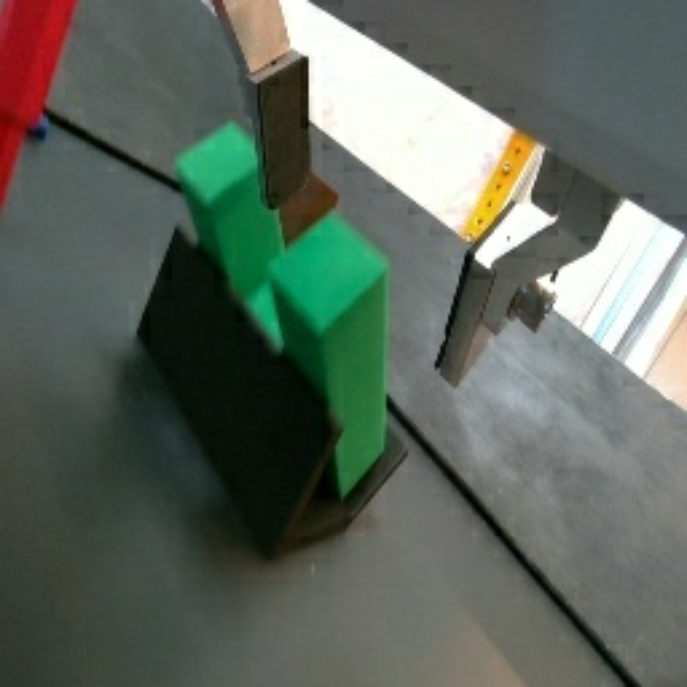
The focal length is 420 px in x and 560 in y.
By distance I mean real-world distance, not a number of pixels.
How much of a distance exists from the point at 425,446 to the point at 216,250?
248mm

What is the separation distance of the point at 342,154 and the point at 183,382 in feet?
1.517

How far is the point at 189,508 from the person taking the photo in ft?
0.502

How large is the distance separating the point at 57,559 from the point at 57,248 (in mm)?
164

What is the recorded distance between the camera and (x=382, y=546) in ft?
0.710

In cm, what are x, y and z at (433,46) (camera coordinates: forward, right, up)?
(7.2, 1.7, 3.9)

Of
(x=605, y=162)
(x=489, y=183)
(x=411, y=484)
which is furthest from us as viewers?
(x=489, y=183)

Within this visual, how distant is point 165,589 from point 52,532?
1.30 inches

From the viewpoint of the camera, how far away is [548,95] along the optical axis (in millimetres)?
63

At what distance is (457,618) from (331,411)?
0.392 ft

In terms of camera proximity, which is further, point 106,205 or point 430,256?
point 430,256

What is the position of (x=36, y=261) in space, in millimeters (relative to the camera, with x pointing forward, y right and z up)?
(206, -148, 32)

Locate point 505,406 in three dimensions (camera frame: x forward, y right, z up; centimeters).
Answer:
(38.4, 15.6, -4.1)

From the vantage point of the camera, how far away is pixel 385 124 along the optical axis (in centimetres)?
63.5

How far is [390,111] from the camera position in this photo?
63.2 cm

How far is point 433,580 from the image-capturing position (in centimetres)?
22.1

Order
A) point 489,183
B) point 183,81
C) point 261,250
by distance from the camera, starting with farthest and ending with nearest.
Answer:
point 489,183, point 183,81, point 261,250

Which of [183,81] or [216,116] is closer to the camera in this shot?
[183,81]

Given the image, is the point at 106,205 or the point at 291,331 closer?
the point at 291,331

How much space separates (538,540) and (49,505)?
32.3 centimetres

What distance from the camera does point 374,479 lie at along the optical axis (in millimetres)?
212

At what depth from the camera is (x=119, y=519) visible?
0.131 metres

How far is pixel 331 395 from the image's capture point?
0.152 metres
